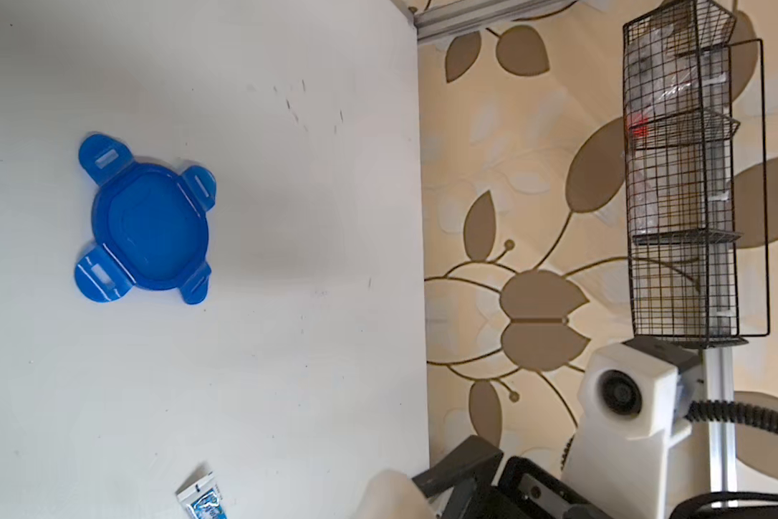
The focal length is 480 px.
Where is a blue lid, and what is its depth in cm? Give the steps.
Pixel: (150, 227)
Opposite edges: (91, 217), (206, 222)
Apparent span = √((206 - 91)² + (222 - 217)²) = 115 px
Real span ≈ 7.9 cm
Depth = focal length · real span / apparent span = 480 · 7.9 / 115 = 33.0 cm
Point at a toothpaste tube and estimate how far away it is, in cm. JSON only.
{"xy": [198, 496], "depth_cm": 37.5}
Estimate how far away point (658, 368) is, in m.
0.22
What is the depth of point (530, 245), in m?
0.75
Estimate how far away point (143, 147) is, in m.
0.34
